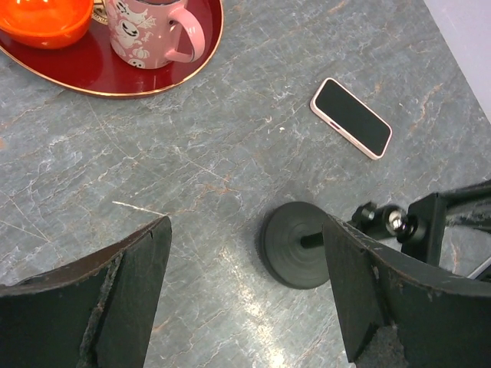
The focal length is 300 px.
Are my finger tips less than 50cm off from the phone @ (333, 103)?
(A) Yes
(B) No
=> (A) Yes
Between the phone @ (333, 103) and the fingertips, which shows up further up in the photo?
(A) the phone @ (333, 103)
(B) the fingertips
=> (A) the phone @ (333, 103)
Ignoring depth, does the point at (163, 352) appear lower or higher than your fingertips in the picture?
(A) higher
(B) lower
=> (B) lower
